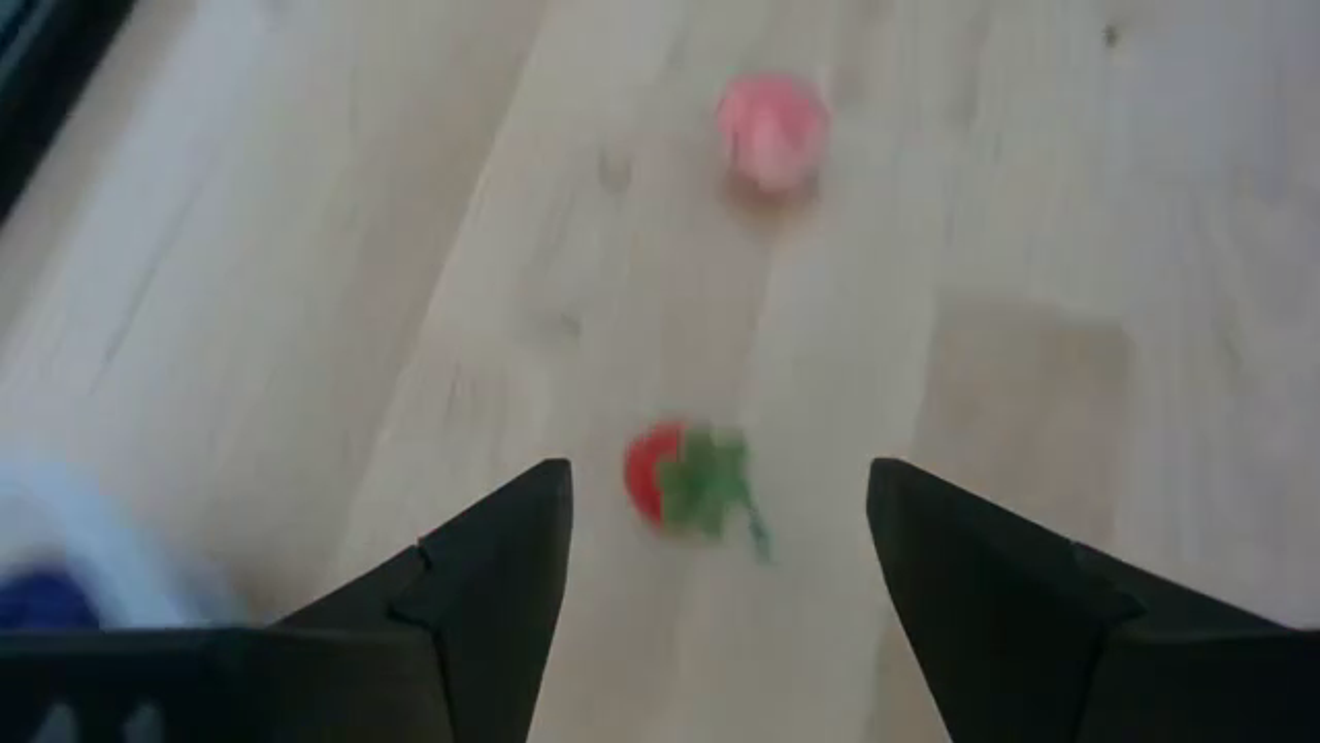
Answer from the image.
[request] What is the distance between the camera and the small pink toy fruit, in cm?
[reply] roughly 17.8 cm
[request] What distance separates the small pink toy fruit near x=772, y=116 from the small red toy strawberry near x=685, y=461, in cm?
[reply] roughly 9.4 cm
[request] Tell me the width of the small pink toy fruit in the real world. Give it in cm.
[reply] roughly 2.9 cm
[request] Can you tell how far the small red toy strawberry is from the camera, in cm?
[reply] roughly 16.0 cm
